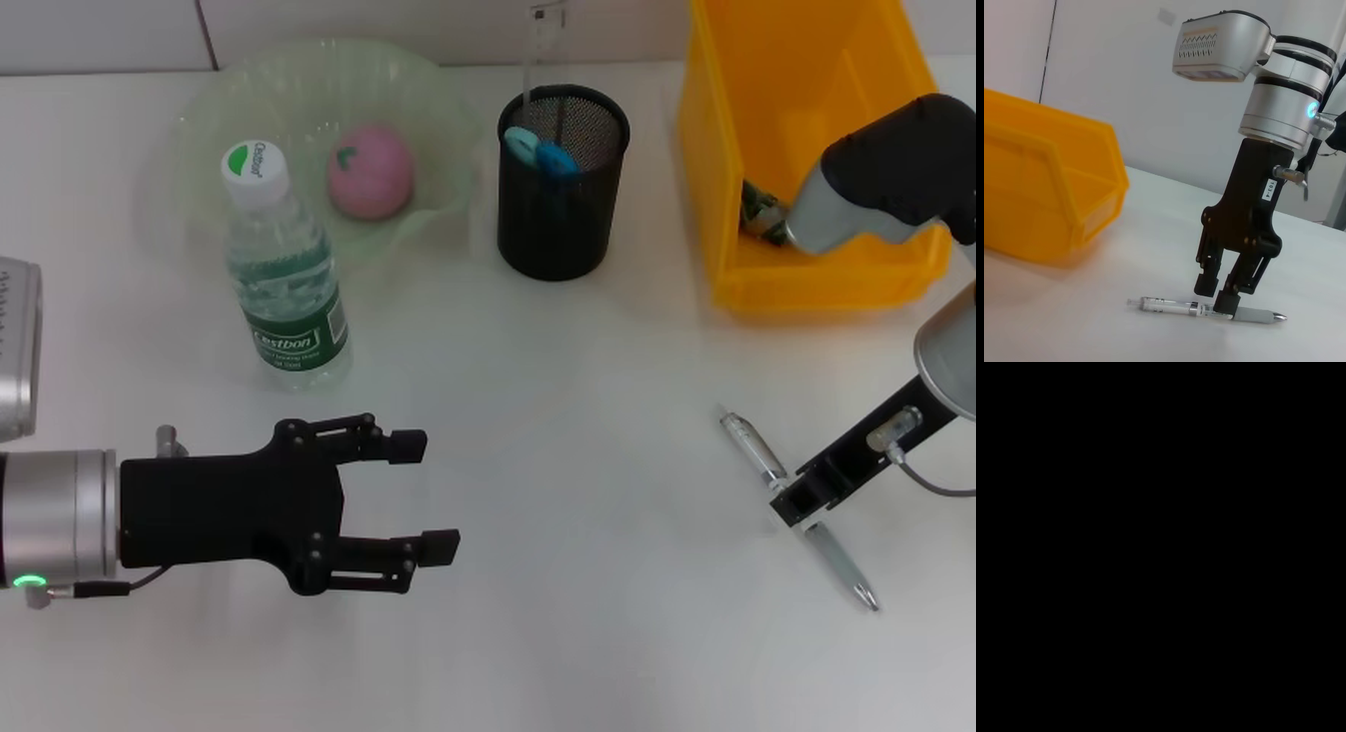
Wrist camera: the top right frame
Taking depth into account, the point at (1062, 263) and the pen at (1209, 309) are 14 cm apart.
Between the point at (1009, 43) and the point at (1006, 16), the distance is 4 cm.
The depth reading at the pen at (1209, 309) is 41 cm.
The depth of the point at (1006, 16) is 67 cm.
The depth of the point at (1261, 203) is 36 cm.
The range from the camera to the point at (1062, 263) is 43 cm.
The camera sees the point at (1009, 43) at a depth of 70 cm.
